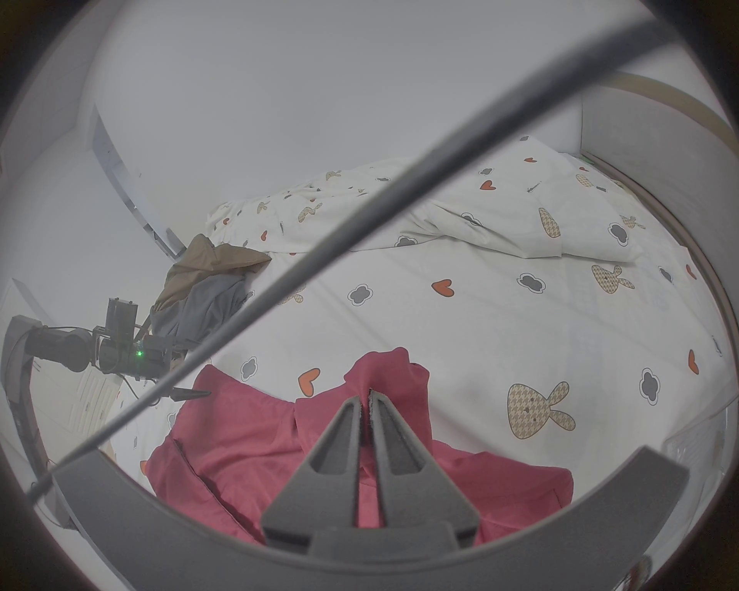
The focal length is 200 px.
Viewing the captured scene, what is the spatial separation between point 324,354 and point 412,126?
83.7 centimetres

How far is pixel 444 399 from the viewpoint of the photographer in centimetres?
20.1

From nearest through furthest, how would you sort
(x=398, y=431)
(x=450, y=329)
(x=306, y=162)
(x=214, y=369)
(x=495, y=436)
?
1. (x=398, y=431)
2. (x=495, y=436)
3. (x=450, y=329)
4. (x=214, y=369)
5. (x=306, y=162)

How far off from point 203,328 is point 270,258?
282 millimetres

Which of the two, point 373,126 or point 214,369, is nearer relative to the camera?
point 214,369

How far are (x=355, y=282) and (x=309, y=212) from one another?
289 millimetres

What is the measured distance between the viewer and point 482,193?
0.34 meters

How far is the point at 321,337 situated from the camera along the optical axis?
31.8 cm

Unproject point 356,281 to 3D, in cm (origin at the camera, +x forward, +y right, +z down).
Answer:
(38.2, -2.4, -2.7)

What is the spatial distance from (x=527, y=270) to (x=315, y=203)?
0.55m

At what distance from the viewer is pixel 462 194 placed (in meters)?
0.34

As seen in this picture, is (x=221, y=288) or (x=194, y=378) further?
(x=221, y=288)

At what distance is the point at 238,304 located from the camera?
467 mm

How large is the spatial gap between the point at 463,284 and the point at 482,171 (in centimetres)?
43.8

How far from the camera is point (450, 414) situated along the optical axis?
188 millimetres

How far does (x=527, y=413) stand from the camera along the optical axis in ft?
0.52

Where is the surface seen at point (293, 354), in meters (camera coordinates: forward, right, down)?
(0.314, -0.127, 0.099)

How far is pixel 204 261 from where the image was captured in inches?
17.58

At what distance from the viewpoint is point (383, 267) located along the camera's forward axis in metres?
0.38

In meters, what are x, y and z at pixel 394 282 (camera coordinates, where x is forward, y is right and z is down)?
(0.346, 0.045, -0.023)

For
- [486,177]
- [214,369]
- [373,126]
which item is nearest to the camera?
[214,369]

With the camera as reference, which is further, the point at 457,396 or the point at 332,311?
the point at 332,311

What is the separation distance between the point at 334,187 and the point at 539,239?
2.213 ft
